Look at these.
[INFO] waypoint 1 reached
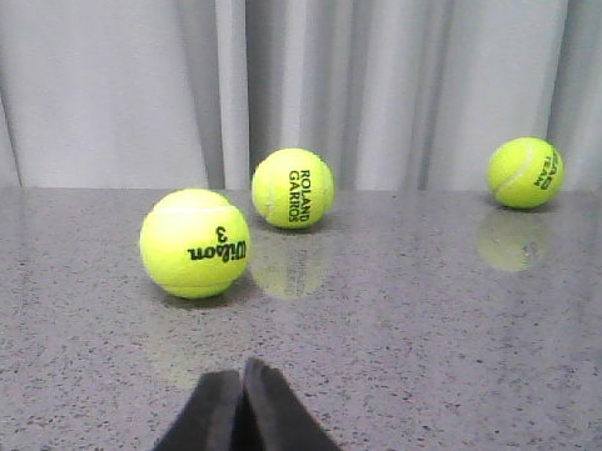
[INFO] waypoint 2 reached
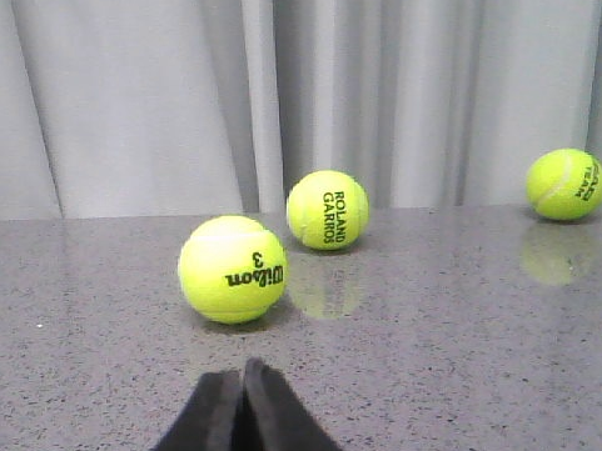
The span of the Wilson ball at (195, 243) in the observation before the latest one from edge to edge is sixty-four millimetres.
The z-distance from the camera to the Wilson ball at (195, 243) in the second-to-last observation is three hundred forty-four millimetres.
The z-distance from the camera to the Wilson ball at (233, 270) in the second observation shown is three hundred fifty millimetres.
